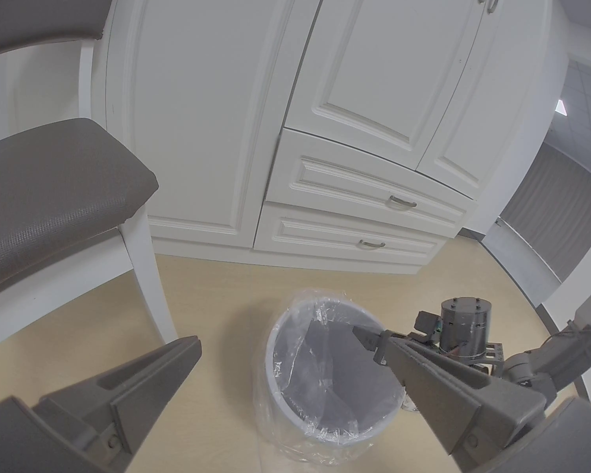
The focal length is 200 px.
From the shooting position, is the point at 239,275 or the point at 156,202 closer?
the point at 156,202

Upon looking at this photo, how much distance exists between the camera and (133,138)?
0.352 meters

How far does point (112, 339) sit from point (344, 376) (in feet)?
1.745

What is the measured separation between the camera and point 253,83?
0.343m

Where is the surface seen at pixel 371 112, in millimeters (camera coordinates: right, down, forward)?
(176, -288, 414)

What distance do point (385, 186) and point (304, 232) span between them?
270 mm

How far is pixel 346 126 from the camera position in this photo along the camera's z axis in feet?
1.405

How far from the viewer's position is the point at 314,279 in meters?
0.715

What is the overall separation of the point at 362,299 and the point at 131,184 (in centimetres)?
73.9

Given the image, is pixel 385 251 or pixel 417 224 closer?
pixel 417 224

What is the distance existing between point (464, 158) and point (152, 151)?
34.84 inches

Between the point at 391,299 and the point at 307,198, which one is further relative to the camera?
the point at 391,299

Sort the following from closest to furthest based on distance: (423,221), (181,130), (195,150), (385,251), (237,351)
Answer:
(181,130) → (195,150) → (237,351) → (423,221) → (385,251)

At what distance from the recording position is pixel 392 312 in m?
0.691

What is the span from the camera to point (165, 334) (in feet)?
0.856

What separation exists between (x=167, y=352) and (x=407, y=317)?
32.62 inches

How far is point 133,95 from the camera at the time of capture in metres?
0.296

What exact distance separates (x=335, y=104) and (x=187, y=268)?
0.606 metres

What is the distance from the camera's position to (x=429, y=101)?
0.404 metres

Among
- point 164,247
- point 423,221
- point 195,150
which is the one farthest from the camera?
point 423,221

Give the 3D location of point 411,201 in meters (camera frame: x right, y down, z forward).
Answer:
(0.361, -0.109, 0.582)

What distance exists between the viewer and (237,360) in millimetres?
427

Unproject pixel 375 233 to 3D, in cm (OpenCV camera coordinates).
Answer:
(27.0, -1.0, 66.7)
